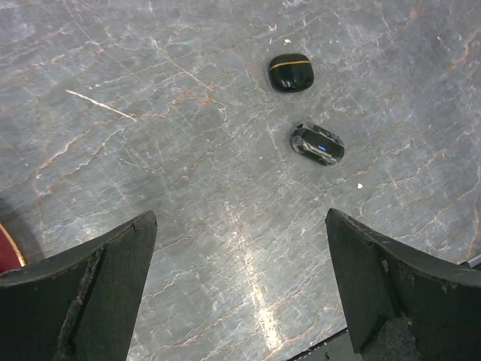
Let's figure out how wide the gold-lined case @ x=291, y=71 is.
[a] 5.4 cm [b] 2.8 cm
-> a
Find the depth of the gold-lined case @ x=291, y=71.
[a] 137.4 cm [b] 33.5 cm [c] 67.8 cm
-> b
